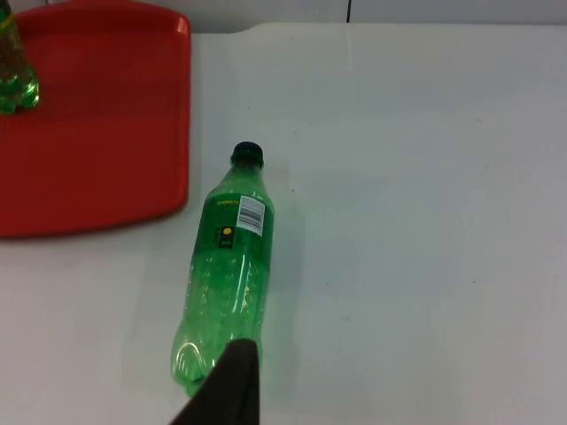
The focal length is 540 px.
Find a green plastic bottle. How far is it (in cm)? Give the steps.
Pixel: (228, 279)
Edges: (190, 262), (268, 279)
Apparent span = √((268 − 190)² + (279 − 262)²) = 80 px
Real span ≈ 6.2 cm
Depth = focal length × real span ÷ apparent span = 540 × 6.2 ÷ 80 = 41.9 cm
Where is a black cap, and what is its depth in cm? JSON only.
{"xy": [246, 153], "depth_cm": 50.4}
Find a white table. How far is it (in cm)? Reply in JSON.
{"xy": [425, 222], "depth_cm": 50.5}
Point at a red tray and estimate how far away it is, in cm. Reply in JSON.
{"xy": [98, 133], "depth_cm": 57.6}
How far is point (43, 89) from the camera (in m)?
0.62
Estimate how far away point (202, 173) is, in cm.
54.3
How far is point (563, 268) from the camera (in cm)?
47.2
